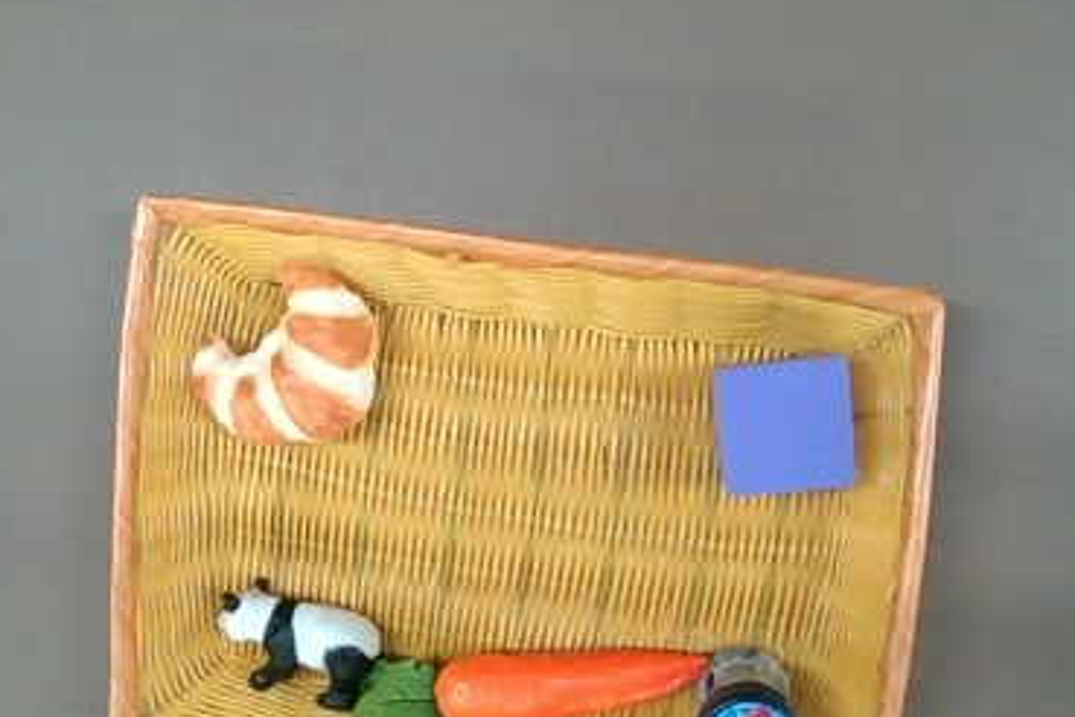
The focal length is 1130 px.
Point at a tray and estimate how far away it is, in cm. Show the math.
Location: (528, 473)
Opposite edges: (114, 488), (918, 584)
Apparent size = sqrt((918 - 114)^2 + (584 - 488)^2) = 810 px
True size ≈ 39.8 cm
Distance = focal length * true size / apparent size = 1130 * 39.8 / 810 = 55.5 cm
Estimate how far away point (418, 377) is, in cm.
60.9
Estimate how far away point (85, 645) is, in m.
0.65
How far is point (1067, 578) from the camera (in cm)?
57.8
